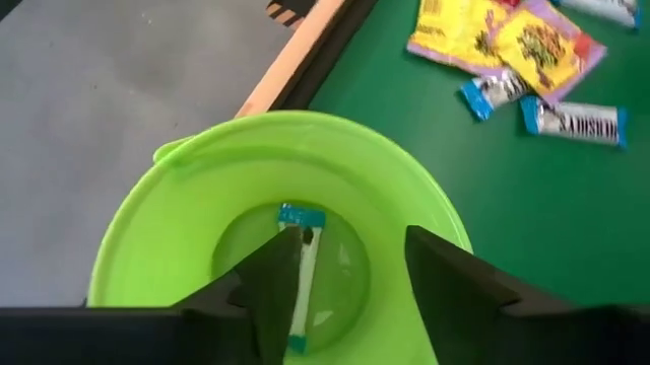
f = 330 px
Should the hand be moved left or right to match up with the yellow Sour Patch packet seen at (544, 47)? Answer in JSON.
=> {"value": "right"}
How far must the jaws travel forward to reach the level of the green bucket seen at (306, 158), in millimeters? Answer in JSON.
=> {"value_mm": 72}
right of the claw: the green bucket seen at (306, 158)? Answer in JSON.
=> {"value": false}
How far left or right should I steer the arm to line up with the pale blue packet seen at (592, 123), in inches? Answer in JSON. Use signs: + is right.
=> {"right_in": 8}
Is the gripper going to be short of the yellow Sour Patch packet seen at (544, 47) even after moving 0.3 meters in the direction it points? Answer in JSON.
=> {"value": false}
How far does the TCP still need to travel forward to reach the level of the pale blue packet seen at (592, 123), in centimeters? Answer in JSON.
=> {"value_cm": 18}
